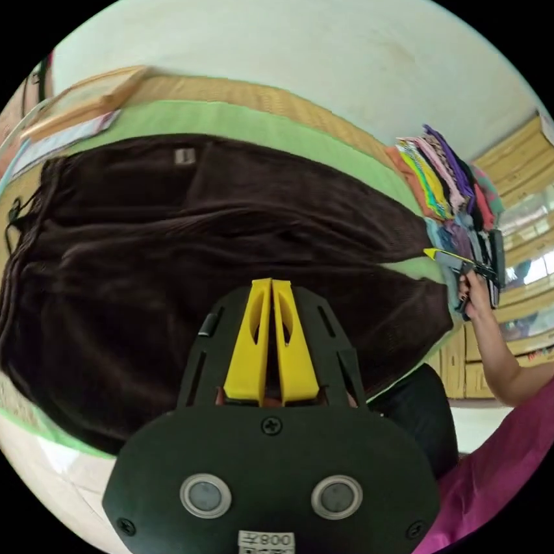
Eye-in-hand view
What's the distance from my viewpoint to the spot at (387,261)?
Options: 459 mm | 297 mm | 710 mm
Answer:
459 mm
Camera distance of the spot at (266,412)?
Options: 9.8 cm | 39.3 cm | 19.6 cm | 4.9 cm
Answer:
4.9 cm
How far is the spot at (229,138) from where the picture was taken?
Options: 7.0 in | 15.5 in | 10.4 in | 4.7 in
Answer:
15.5 in
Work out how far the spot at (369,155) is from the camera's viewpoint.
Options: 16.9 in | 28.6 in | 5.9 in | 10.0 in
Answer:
28.6 in
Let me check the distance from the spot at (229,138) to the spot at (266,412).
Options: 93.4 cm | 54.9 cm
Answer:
54.9 cm
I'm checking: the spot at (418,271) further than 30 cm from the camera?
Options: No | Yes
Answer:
Yes
